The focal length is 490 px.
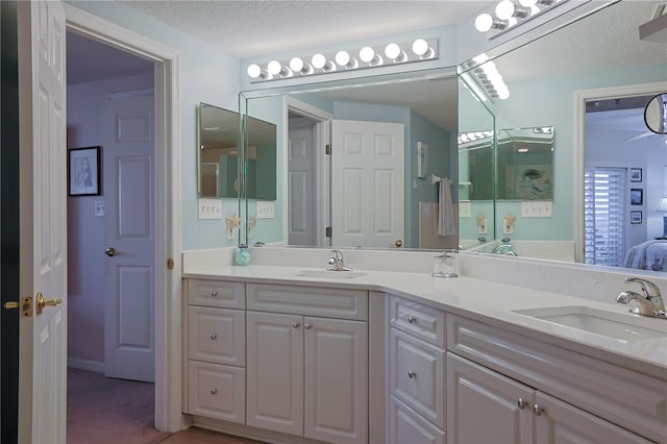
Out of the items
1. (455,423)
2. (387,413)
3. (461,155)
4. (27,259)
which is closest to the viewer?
(27,259)

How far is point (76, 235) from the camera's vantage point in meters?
3.78

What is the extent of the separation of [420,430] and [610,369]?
953 mm

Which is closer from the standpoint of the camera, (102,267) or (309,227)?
(309,227)

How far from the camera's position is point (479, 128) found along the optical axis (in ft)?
8.15

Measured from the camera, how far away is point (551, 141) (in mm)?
2004

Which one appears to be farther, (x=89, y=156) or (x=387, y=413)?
(x=89, y=156)

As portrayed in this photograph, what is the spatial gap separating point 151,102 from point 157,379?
1896mm

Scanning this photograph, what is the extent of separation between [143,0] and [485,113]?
1750mm

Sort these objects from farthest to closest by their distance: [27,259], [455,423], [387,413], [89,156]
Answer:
1. [89,156]
2. [387,413]
3. [455,423]
4. [27,259]

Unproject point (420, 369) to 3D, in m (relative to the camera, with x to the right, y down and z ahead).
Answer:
(0.34, 0.57, 1.91)

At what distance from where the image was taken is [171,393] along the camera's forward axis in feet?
8.68

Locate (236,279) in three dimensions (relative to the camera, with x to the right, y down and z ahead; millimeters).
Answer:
(-505, 300, 2543)

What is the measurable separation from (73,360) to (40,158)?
282 centimetres

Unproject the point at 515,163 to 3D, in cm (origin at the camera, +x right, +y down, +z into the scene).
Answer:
(83, -27, 225)

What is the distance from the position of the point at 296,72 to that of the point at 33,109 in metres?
1.82

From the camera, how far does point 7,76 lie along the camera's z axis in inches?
67.4

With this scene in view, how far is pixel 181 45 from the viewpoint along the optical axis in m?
2.73

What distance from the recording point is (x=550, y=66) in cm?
202

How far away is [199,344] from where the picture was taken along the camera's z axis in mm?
2652

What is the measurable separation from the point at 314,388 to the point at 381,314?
51 cm

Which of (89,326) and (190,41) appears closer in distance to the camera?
(190,41)

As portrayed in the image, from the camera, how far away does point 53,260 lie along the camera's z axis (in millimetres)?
1744
